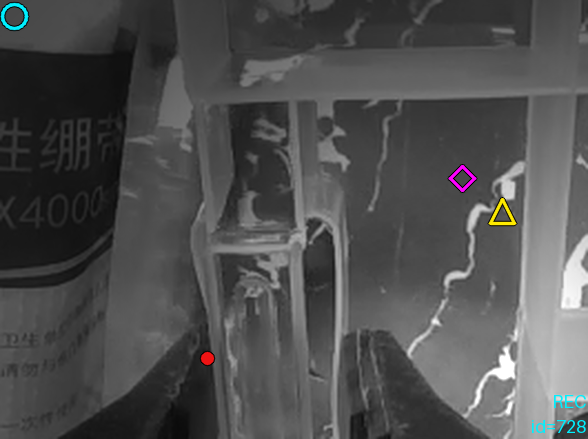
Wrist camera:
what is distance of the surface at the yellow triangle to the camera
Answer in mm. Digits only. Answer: 283
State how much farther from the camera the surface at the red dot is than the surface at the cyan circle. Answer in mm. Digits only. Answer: 20
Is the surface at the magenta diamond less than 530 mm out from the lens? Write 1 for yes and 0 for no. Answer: 1
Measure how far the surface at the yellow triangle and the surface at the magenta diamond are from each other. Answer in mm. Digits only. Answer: 17
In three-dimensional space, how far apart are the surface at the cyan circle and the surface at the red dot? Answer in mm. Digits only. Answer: 53
